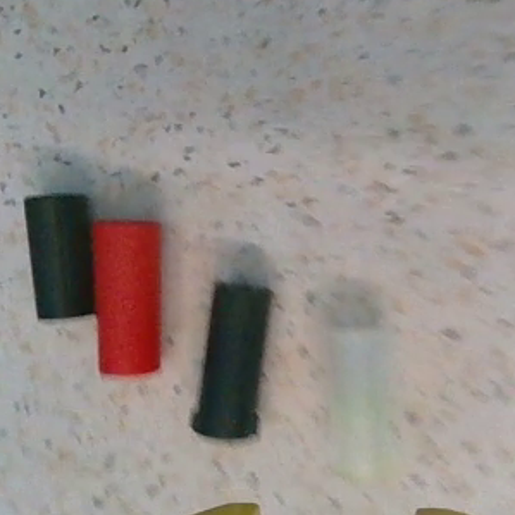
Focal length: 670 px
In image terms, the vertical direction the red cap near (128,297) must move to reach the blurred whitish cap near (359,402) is down.
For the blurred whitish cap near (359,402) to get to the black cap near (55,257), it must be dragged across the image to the left.
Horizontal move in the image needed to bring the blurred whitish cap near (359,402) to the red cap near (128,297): left.
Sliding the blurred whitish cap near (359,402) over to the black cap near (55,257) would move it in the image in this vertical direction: up.
